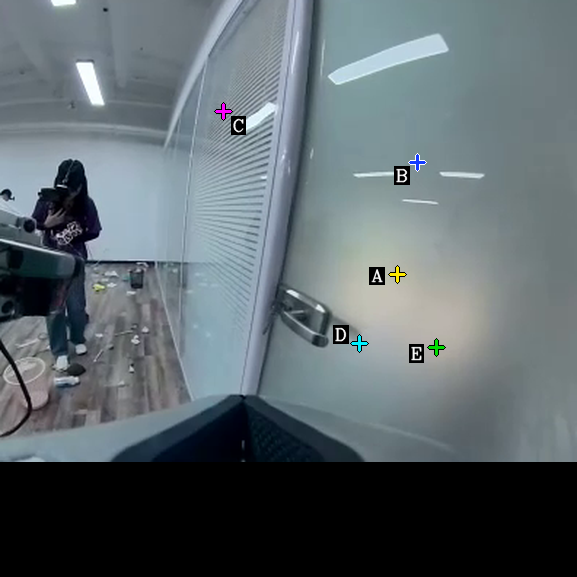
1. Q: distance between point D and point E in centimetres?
~12.4 centimetres
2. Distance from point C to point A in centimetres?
~96.5 centimetres
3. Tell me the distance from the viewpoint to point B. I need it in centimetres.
~30.7 centimetres
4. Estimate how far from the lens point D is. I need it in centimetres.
~32.9 centimetres
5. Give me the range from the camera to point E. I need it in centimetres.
~23.8 centimetres
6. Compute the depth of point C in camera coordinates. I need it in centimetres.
~93.8 centimetres
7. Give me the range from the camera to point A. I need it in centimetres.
~30.7 centimetres
